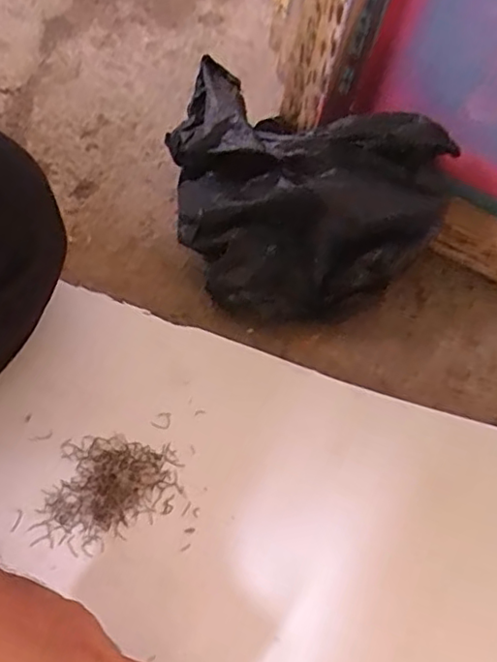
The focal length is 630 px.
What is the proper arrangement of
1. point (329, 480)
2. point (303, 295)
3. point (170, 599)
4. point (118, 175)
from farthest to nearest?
point (118, 175)
point (303, 295)
point (329, 480)
point (170, 599)

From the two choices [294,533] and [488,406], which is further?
[488,406]

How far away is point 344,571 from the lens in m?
0.43

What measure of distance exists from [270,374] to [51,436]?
0.17 metres

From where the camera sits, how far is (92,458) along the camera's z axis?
44.3cm

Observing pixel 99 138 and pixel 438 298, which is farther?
pixel 99 138

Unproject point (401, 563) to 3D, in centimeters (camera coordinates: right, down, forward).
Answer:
(10.3, 15.8, 43.5)

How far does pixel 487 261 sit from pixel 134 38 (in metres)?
0.41

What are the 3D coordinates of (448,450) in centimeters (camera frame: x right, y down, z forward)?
(14.3, 8.6, 46.3)

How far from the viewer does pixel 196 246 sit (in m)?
0.50

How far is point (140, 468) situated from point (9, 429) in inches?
3.98

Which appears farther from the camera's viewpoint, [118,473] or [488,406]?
[488,406]

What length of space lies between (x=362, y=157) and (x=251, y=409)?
199mm

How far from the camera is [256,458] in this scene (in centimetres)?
45.7

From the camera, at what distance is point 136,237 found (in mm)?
551

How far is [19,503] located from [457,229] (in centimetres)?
39.2

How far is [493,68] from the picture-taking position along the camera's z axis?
0.46 metres

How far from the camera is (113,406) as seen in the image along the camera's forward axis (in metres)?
0.46

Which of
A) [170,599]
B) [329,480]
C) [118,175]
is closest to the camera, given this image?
[170,599]

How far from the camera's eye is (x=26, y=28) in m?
0.62

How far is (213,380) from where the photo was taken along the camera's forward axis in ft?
1.56

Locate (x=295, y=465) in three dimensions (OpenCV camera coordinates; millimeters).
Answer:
(34, 97, 458)

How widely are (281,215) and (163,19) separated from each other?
0.32m
